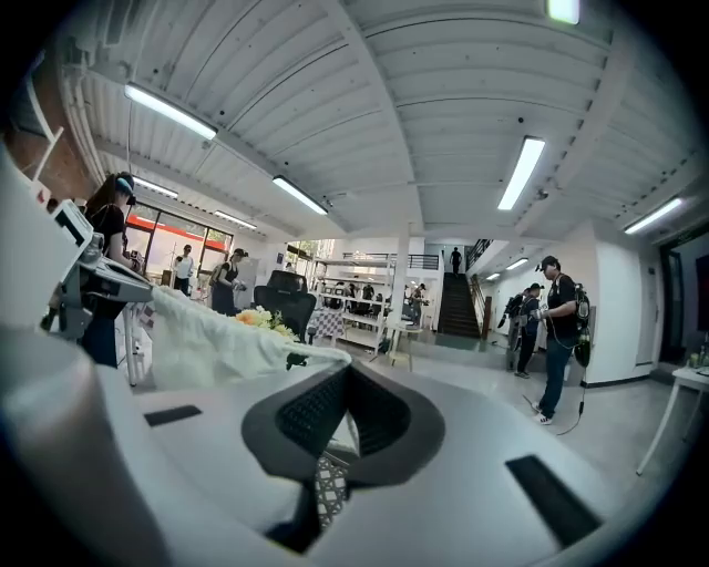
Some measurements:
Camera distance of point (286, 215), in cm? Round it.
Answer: roughly 399 cm
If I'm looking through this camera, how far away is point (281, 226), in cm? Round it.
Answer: roughly 444 cm
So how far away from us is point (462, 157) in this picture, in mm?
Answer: roughly 1566 mm
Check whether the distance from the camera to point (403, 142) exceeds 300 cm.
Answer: no
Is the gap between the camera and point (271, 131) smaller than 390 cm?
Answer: yes
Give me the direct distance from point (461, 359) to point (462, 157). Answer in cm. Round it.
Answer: roughly 349 cm
